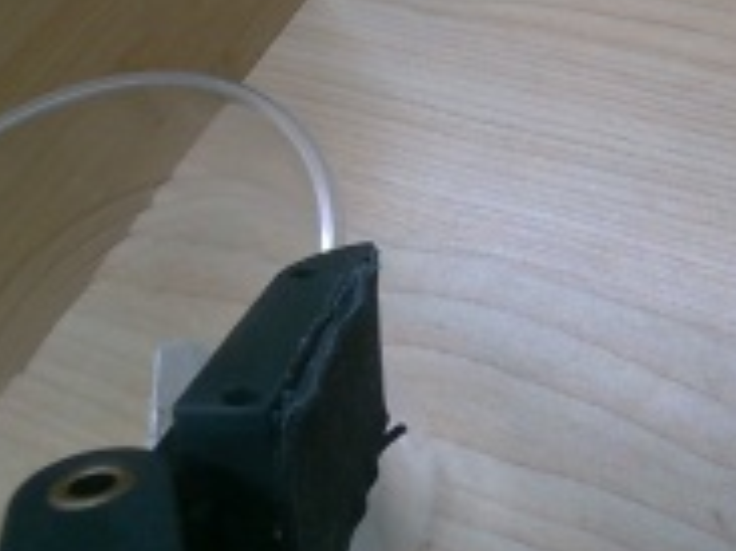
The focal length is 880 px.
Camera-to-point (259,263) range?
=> 9.1 inches
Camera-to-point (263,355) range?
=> 3.1 inches
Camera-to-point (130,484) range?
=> 2.8 inches
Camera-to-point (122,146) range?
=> 9.5 inches
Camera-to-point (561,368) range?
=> 7.5 inches
